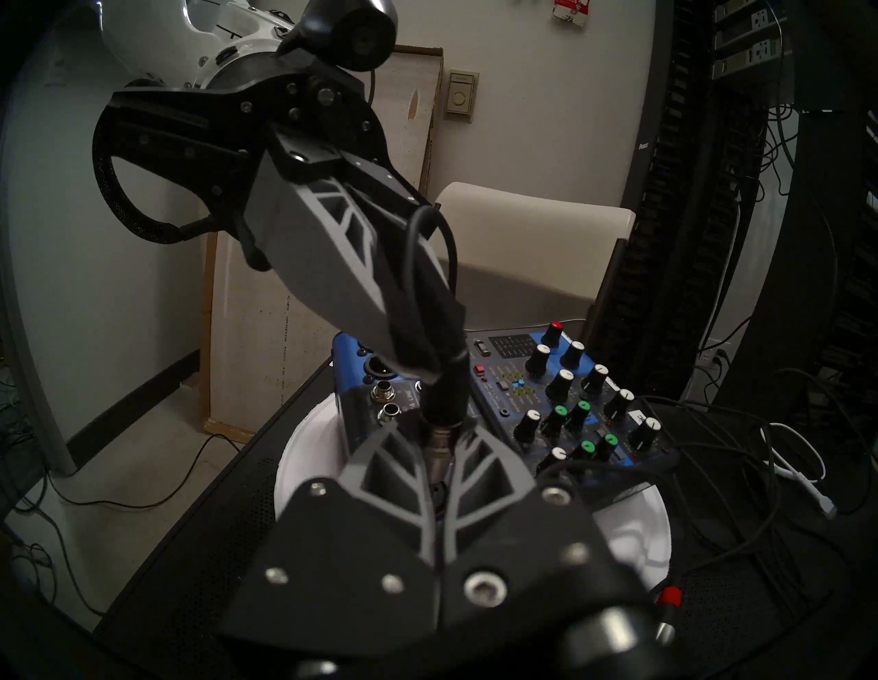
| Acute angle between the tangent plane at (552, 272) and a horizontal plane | 82 degrees |
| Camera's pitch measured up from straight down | 64 degrees |
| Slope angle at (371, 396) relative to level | 17 degrees |
